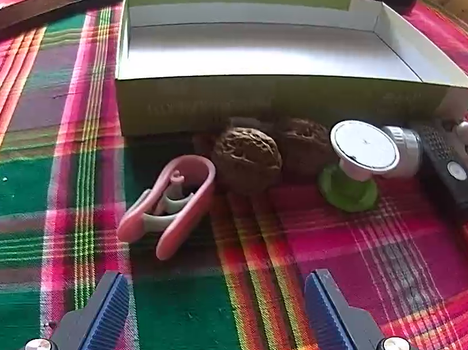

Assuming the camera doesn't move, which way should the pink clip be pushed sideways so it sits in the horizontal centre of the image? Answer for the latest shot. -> right
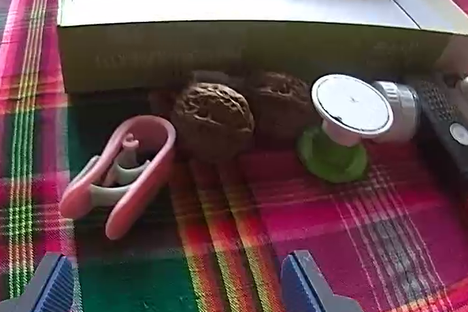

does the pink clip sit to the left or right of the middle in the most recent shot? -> left
